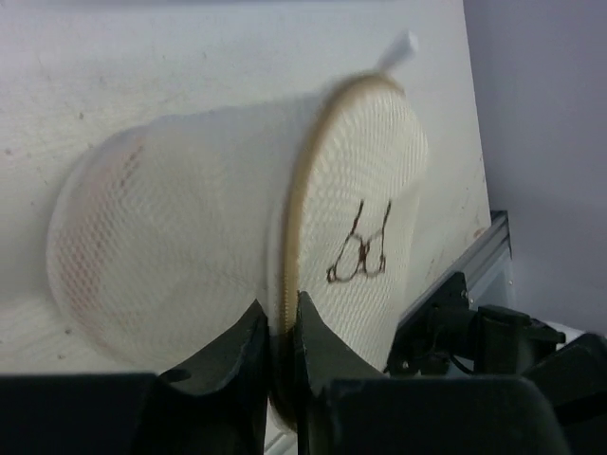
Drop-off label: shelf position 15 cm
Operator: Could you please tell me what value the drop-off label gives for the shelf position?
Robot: The label gives a shelf position of 15 cm.
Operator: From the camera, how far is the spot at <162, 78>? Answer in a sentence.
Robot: The spot at <162, 78> sits 26.0 centimetres from the camera.
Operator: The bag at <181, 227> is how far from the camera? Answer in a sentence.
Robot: Measured from the camera, the bag at <181, 227> is 18.7 centimetres away.
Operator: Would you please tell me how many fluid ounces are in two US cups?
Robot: There are 16 US fluid ounces in two US cups.
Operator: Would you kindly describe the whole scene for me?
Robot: A pale, mesh-like pouch with a tan edge and a dark scissors-shaped design lies on a light, speckled surface. Dark gripper parts reach in from the bottom of the view, and more dark equipment is visible at the lower right. A plain greyish area fills the upper right corner.
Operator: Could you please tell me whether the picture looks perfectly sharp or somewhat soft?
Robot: The picture looks somewhat soft and blurry.
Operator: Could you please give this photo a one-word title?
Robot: Pouch
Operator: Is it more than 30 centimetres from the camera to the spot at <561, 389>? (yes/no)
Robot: no
